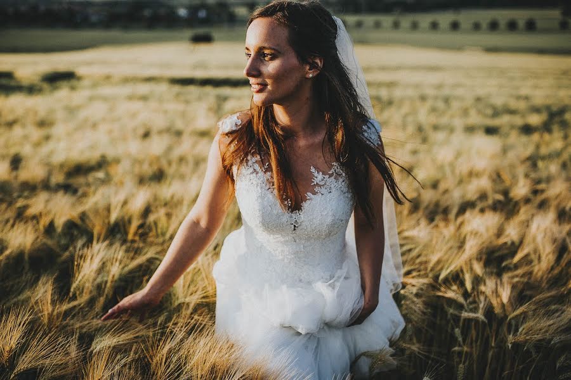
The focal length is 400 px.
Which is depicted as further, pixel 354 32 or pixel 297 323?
pixel 354 32

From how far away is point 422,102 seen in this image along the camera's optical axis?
10930 millimetres

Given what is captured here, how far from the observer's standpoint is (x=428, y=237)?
8.71 ft

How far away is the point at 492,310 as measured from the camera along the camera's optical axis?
225 centimetres

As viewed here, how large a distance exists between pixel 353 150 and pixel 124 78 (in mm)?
14763

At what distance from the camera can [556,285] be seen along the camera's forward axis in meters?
2.36

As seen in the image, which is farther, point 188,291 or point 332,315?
point 188,291

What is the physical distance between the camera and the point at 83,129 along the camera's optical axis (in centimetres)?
623

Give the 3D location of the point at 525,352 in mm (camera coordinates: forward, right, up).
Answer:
(2010, 1214, -825)

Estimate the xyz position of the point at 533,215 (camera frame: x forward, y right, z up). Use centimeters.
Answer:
(347, 217, -22)

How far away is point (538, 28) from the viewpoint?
126 ft

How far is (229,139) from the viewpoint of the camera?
1718 mm

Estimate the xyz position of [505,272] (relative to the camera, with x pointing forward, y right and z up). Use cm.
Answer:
(254, 141, -53)

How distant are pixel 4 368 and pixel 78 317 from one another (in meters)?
0.39

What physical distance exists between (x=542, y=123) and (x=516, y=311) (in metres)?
8.01

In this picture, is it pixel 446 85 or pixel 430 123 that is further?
pixel 446 85

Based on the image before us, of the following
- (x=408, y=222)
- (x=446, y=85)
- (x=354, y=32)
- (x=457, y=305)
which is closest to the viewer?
(x=457, y=305)

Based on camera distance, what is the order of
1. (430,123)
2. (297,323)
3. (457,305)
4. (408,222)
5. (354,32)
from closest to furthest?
(297,323) → (457,305) → (408,222) → (430,123) → (354,32)

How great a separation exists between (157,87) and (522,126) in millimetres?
10072

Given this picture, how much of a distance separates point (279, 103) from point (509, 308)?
5.25ft

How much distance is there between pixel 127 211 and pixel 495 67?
2450 cm

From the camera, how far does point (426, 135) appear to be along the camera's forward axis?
6871 millimetres

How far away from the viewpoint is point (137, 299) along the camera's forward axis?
5.71ft
